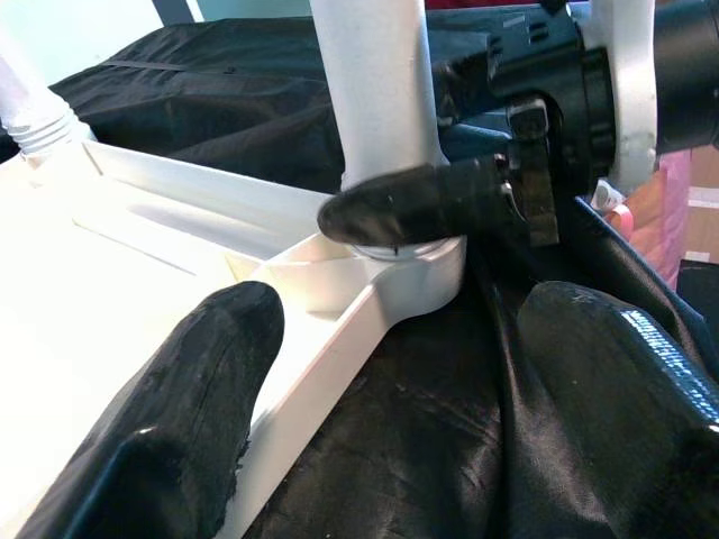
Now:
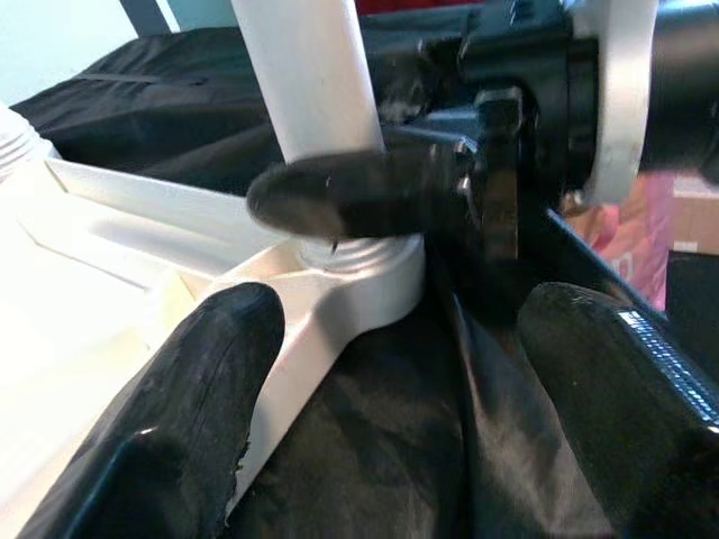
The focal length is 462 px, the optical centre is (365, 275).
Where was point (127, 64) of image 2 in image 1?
[155, 52]
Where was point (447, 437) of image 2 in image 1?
[486, 421]
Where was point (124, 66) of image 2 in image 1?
[151, 54]
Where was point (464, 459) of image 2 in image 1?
[502, 442]
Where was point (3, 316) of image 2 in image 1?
[48, 291]
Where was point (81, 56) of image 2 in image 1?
[110, 42]
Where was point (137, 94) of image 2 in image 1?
[167, 82]
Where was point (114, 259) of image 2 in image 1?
[153, 241]
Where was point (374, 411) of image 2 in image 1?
[414, 394]
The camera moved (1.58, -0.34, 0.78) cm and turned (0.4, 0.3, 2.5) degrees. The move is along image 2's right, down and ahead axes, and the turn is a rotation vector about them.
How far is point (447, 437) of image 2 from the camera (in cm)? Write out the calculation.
Same point in image 1: (486, 421)
Lens distortion: small
Without the rotation = (486, 421) rotated by (-0.4, -0.3, -2.5) degrees = (490, 419)
Disparity in x = 490 - 447 = 43 px
Pixels from centre = 490 - 365 = 125 px
Depth = (focal length · move right - pixels from centre · move ahead) / disparity = (462 · 1.58 - 125 · 0.78) / 43 = (729.96 - 97.5) / 43 = 632.46 / 43 = 14.7 cm
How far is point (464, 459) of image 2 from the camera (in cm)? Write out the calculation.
Same point in image 1: (502, 442)
Lens distortion: small
Without the rotation = (502, 442) rotated by (-0.4, -0.3, -2.5) degrees = (507, 439)
Disparity in x = 507 - 464 = 43 px
Pixels from centre = 507 - 365 = 142 px
Depth = (focal length · move right - pixels from centre · move ahead) / disparity = (462 · 1.58 - 142 · 0.78) / 43 = (729.96 - 110.76) / 43 = 619.2 / 43 = 14.4 cm
